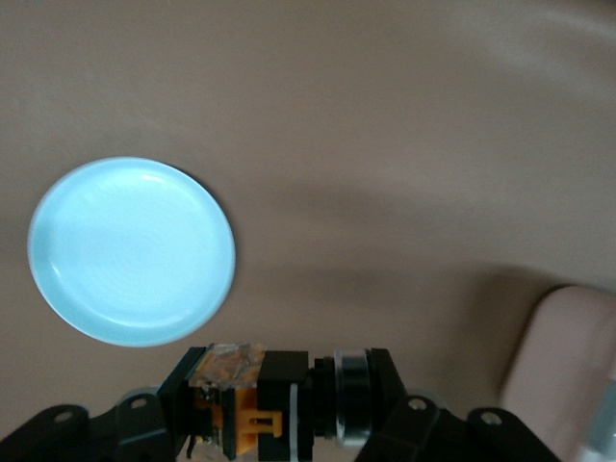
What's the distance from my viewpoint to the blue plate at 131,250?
36.7 centimetres.
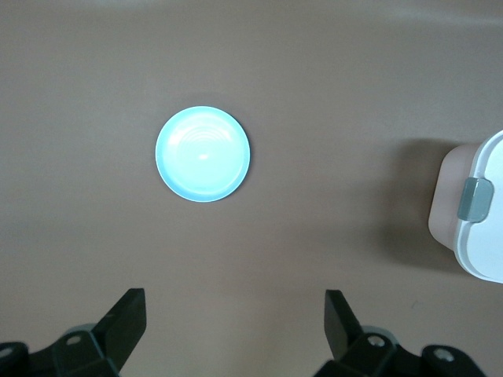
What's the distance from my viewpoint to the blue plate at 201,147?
60.1 centimetres.
